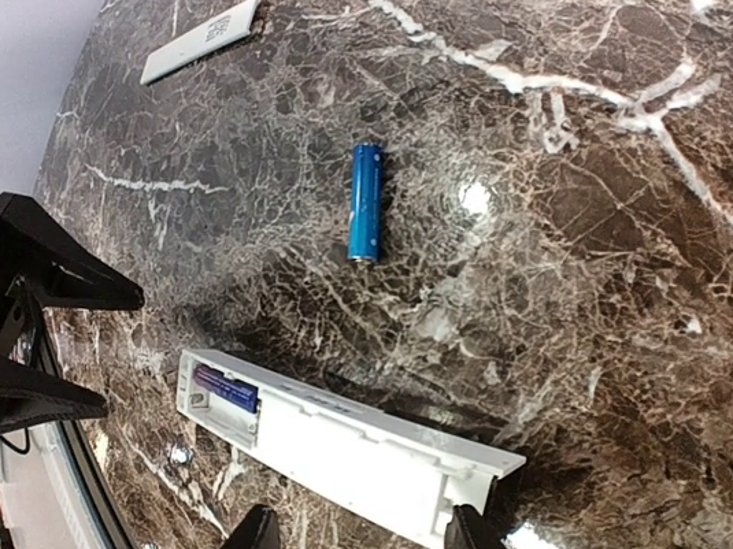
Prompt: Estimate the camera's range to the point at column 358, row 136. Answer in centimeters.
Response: About 17.9 centimeters

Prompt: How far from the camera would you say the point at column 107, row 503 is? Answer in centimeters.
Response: About 29.2 centimeters

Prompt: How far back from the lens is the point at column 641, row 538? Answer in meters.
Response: About 0.097 meters

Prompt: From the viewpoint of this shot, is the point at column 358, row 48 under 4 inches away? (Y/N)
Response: N

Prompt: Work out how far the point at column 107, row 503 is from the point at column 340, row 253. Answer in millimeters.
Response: About 287 millimeters

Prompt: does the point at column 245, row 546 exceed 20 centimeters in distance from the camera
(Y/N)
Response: N

